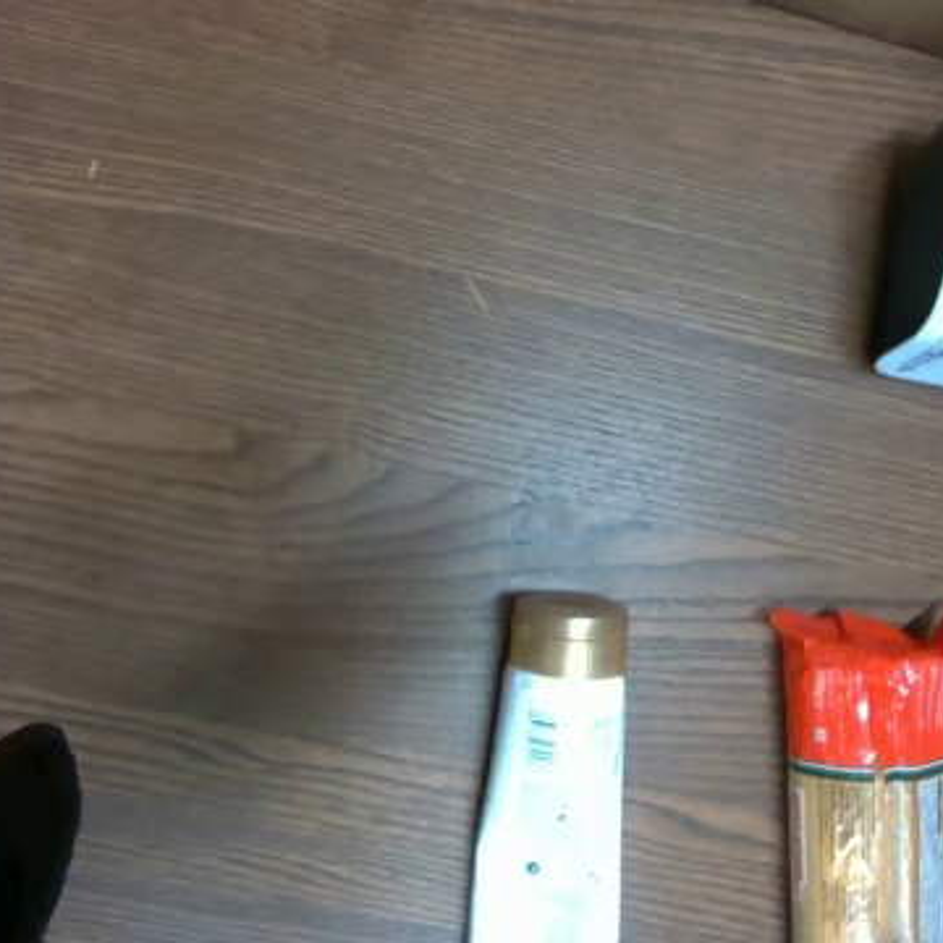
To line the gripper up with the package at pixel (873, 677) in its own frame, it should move 6.1 inches right and 6.5 inches down.
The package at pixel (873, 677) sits 12.4 inches from the gripper's fingertips.
